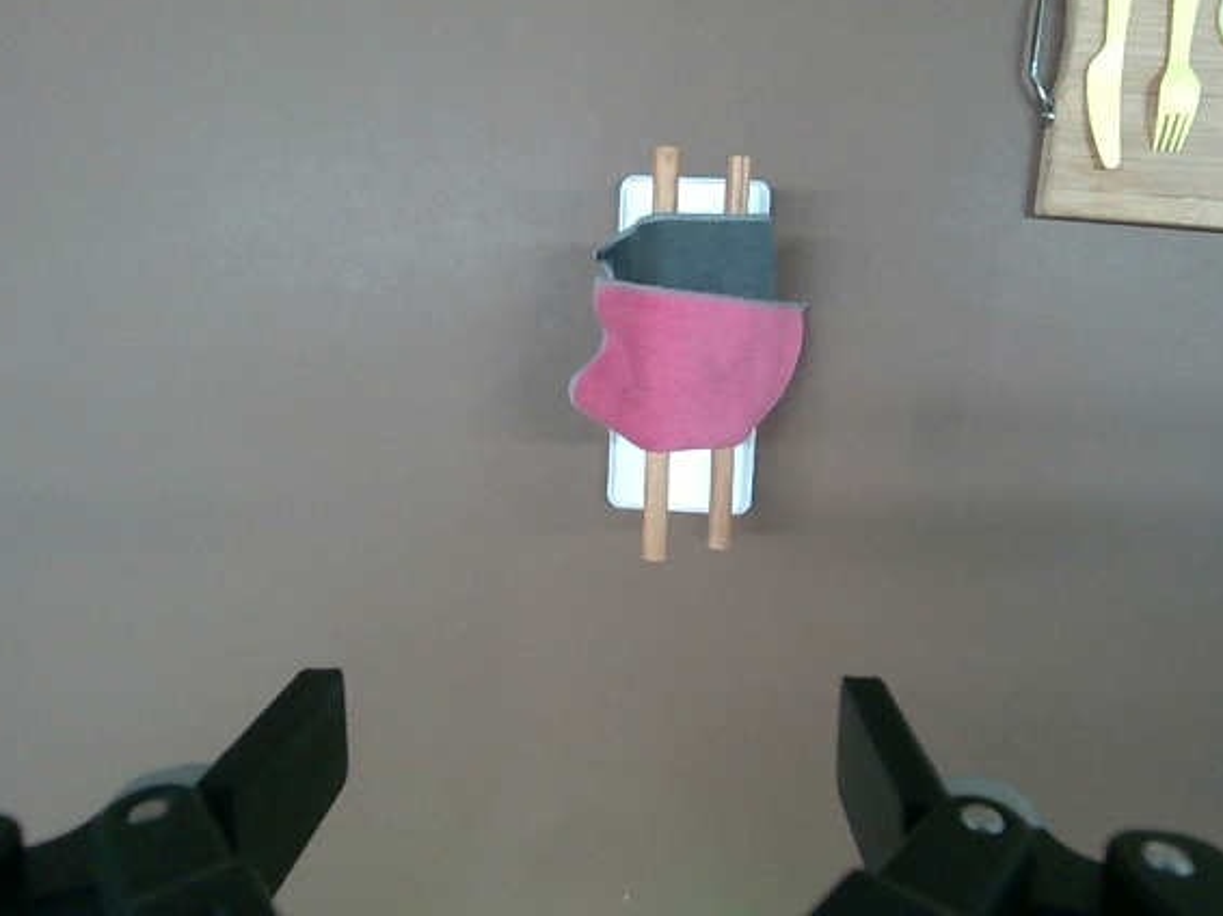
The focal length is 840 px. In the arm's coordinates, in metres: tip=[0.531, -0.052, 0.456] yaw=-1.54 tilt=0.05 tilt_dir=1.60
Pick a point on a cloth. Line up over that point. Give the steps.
Cloth: at (688, 370)
Spot straight below the gripper: (655, 462)
Offset right in the picture ≈ 0.021 m
Offset up in the picture ≈ 0.053 m
Picture right, in the arm's axes = (cos(yaw), sin(yaw)) = (cos(-1.54), sin(-1.54)) = (0.031, -1.000)
Picture up, in the arm's axes = (-sin(yaw), cos(yaw)) = (1.000, 0.031)
Move = offset right × picture right + offset up × picture up = 0.021 × (0.031, -1.000) + 0.053 × (1.000, 0.031) = (0.054, -0.019) m
New position = tip + move = (0.531, -0.052) + (0.054, -0.019) = (0.585, -0.071) m
Distance to move = √(0.054² + (-0.019)²) = 0.057 m
Lined up to begin with (within 0.02 m)? 0.057 ≥ 0.02, so no
